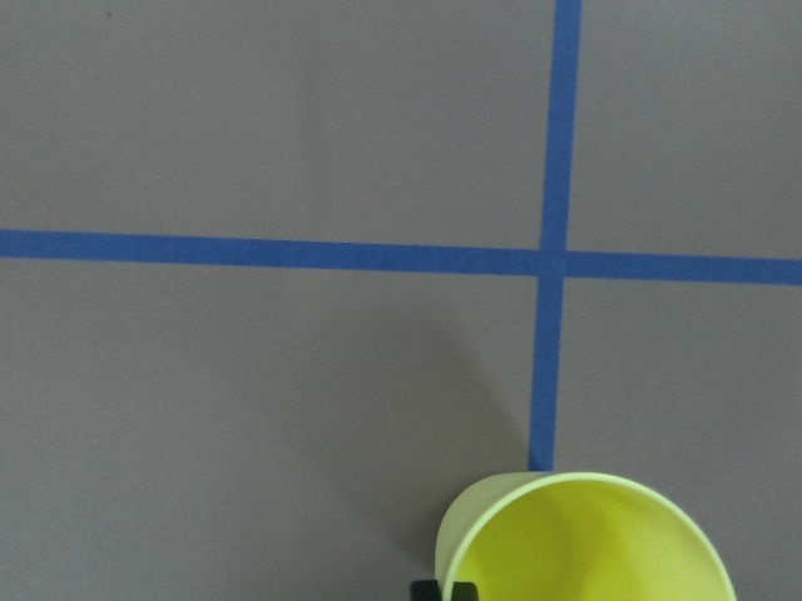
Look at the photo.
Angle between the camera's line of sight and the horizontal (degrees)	85°
